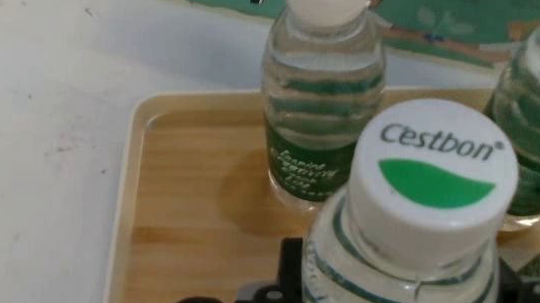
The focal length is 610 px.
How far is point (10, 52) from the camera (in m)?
0.46
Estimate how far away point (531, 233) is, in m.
0.37
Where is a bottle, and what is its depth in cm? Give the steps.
Location: (322, 89)
Endpoints: (263, 74), (382, 74)
Size in pixels = 382 - 263 = 119 px
Real size ≈ 5.3 cm
Depth = focal length · real size / size in pixels = 610 · 5.3 / 119 = 27.2 cm
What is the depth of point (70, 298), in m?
0.37
